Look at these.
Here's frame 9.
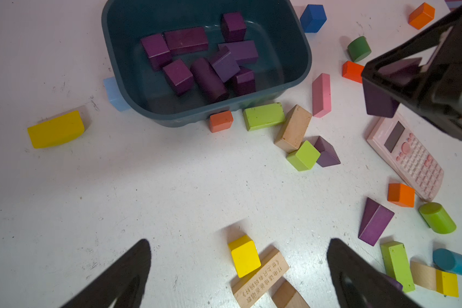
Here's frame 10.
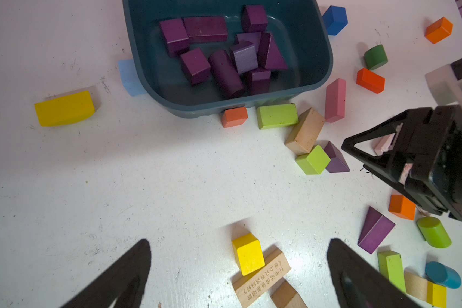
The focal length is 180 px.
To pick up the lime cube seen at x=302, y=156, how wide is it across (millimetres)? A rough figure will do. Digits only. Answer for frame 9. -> 39
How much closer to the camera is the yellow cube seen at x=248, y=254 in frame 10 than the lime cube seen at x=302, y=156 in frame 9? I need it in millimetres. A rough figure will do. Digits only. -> 42
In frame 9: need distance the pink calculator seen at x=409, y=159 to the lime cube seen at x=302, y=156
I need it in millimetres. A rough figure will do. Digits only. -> 208
